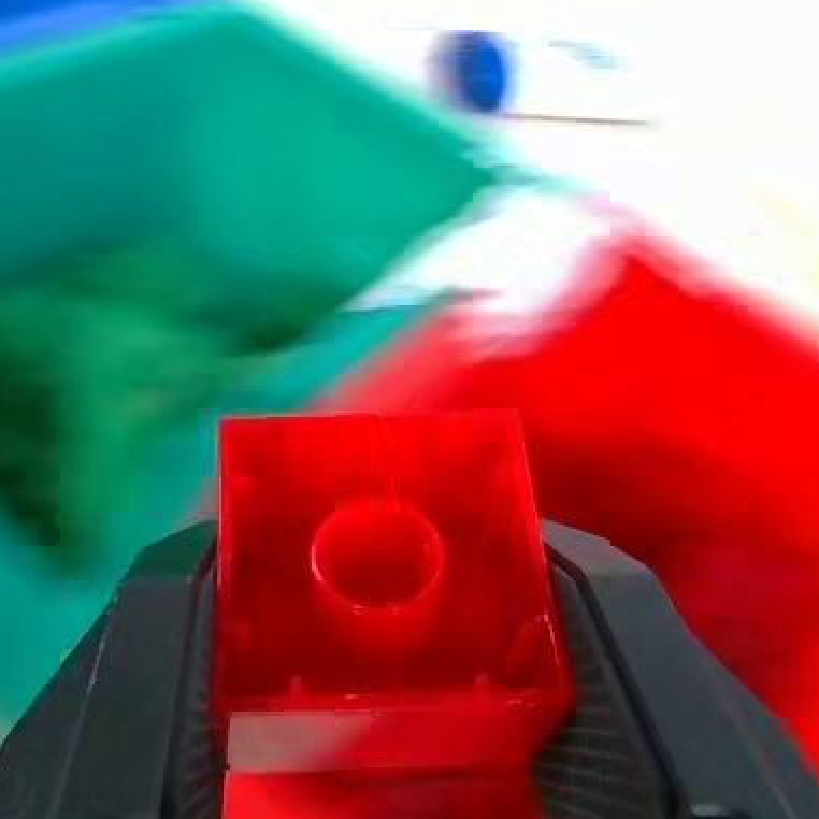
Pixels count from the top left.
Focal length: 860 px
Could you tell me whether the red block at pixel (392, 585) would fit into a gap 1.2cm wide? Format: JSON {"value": false}
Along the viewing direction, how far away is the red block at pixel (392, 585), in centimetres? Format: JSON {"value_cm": 8.4}
